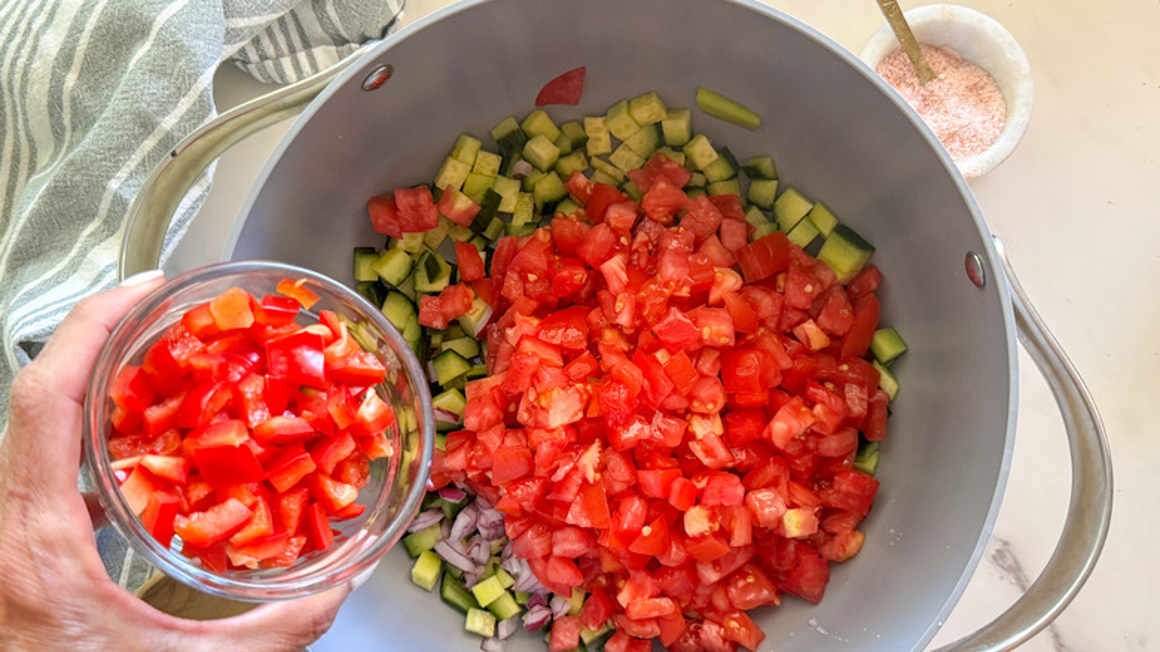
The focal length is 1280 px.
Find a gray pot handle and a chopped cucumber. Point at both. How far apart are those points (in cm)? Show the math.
Gray pot handle: pixel (201, 157), depth ≈ 43.0 cm
Chopped cucumber: pixel (727, 109), depth ≈ 48.0 cm
Offset across the image ≈ 18.5 cm
Depth offset = 48.0 - 43.0 = 5.0 cm
Distance = √(offset across the image² + depth offset²) = √(18.5² + 5.0²) = 19.2 cm
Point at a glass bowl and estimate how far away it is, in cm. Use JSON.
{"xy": [384, 477], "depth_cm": 43.6}
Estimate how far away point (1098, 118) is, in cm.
53.3
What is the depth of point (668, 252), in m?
0.479
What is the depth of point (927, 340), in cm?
46.8
